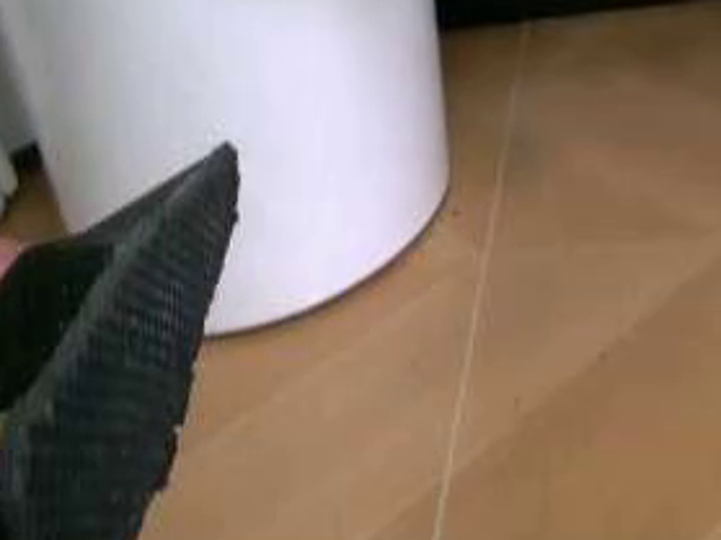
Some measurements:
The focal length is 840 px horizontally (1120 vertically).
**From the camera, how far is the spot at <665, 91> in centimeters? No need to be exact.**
80

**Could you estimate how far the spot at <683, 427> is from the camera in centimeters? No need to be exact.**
50

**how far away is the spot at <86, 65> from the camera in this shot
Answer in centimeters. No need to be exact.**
61

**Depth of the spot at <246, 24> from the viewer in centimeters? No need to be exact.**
58

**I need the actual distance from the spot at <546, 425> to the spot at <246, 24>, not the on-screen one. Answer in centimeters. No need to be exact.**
28

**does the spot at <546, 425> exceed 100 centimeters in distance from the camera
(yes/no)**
no

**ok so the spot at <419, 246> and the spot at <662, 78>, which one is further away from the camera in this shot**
spot at <662, 78>

